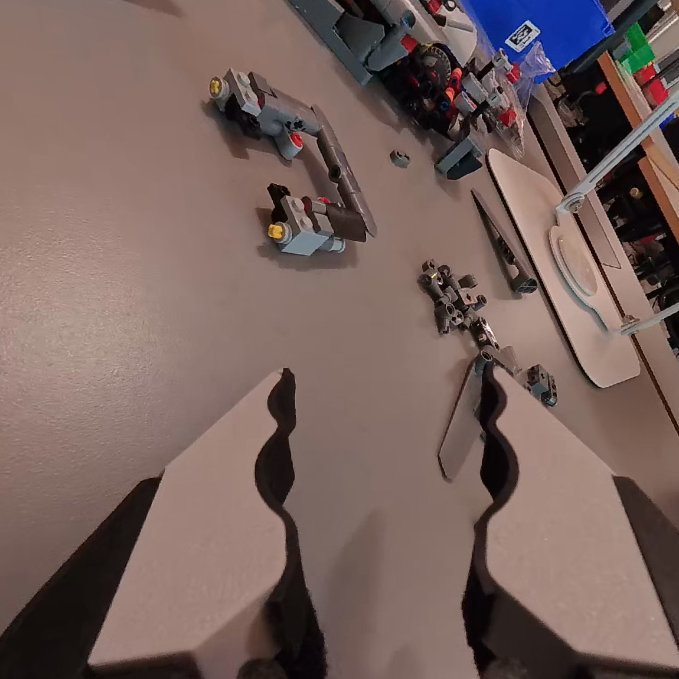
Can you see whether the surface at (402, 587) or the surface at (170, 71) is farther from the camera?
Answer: surface at (170, 71)
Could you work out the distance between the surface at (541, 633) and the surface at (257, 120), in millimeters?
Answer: 205
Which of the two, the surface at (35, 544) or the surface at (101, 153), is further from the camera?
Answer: surface at (101, 153)
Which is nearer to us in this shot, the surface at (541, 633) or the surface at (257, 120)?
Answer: surface at (541, 633)
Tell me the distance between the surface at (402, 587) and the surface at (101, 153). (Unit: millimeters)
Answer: 173
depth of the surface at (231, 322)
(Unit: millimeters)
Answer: 168
